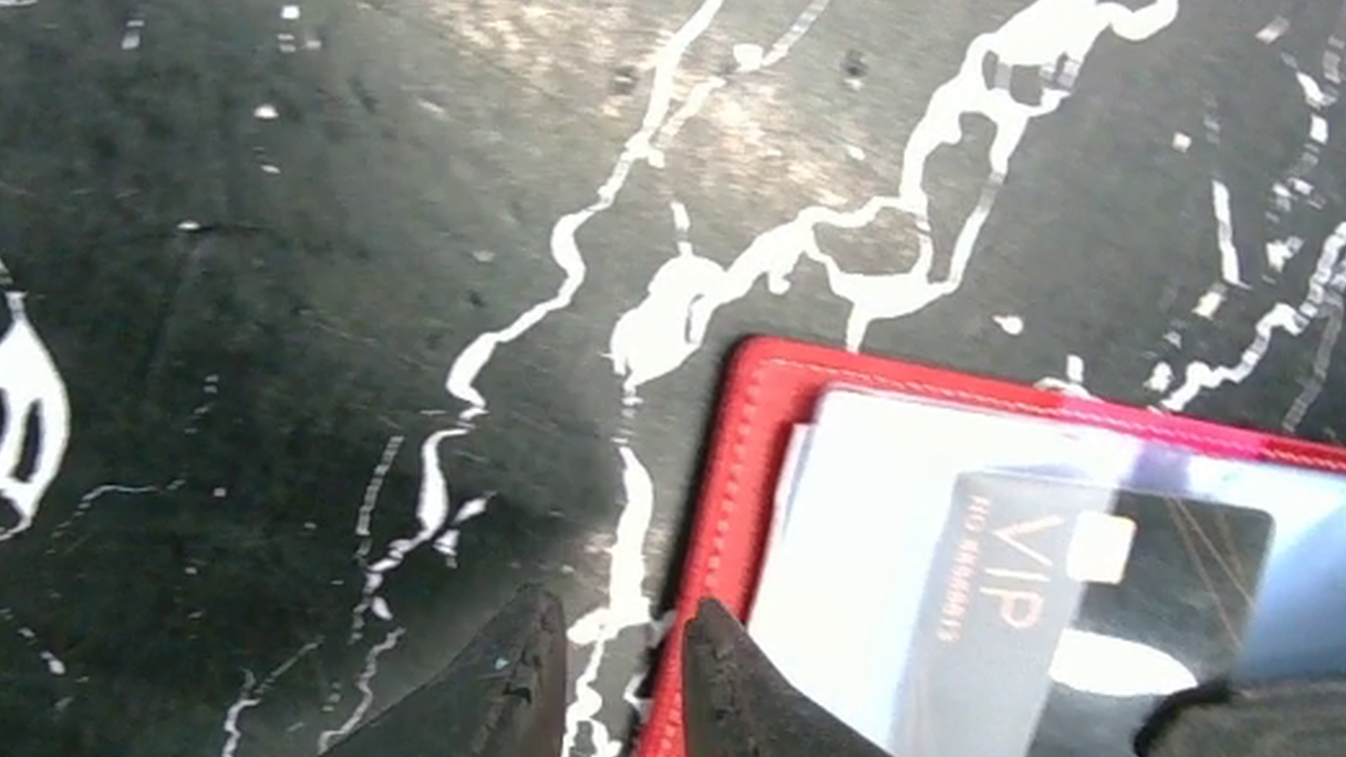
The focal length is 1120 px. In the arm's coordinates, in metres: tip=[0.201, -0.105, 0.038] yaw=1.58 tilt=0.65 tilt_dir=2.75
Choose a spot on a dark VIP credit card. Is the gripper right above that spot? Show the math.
Dark VIP credit card: pixel (1094, 580)
Where the gripper would land: (576, 559)
Offset right in the picture ≈ 0.092 m
Offset up in the picture ≈ -0.012 m
Picture right, in the arm's axes = (cos(yaw), sin(yaw)) = (cos(1.58), sin(1.58)) = (-0.009, 1.000)
Picture up, in the arm's axes = (-sin(yaw), cos(yaw)) = (-1.000, -0.009)
Move = offset right × picture right + offset up × picture up = 0.092 × (-0.009, 1.000) + (-0.012) × (-1.000, -0.009) = (0.011, 0.092) m
Target = tip + move = (0.201, -0.105) + (0.011, 0.092) = (0.212, -0.013) m
Distance to move = √(0.011² + 0.092²) = 0.093 m
Lined up (within 0.02 m)? 0.093 ≥ 0.02, so no
